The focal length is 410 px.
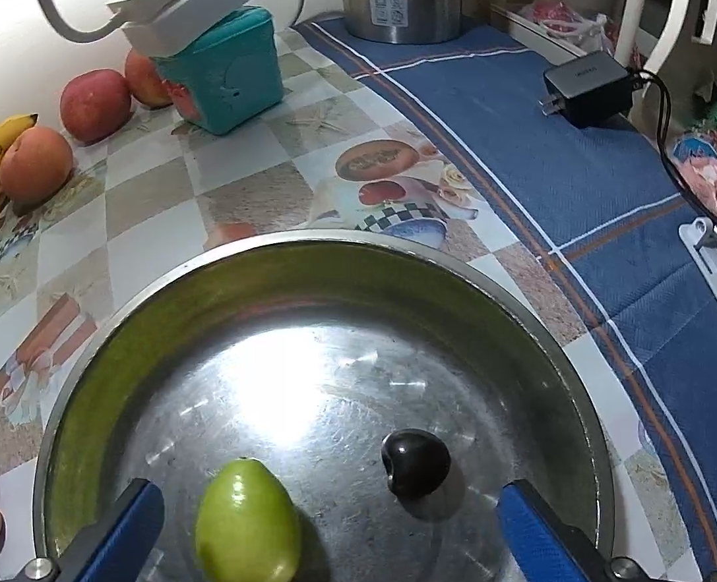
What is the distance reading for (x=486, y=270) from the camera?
20.1 centimetres

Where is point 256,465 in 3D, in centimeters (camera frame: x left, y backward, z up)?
(3.4, -12.5, -5.9)

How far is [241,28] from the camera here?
0.228 m

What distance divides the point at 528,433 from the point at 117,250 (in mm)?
253

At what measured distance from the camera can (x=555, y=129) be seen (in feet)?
0.895

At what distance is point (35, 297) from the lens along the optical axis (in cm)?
21.8

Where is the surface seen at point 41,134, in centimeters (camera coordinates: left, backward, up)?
(26.2, -25.1, 15.2)

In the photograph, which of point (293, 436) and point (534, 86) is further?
point (534, 86)

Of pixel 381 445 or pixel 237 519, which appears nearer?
pixel 237 519

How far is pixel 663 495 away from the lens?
132 millimetres

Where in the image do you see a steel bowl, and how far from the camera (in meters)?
(212, 297), 0.180 meters

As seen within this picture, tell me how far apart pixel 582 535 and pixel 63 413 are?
7.74 inches

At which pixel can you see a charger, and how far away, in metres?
(586, 90), 0.248 metres

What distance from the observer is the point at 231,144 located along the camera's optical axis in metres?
0.276

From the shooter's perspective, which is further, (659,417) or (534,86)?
(534,86)

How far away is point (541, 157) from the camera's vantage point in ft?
0.827

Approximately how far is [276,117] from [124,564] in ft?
0.988

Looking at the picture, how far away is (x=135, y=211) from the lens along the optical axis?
246 mm

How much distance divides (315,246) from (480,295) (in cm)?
7.3
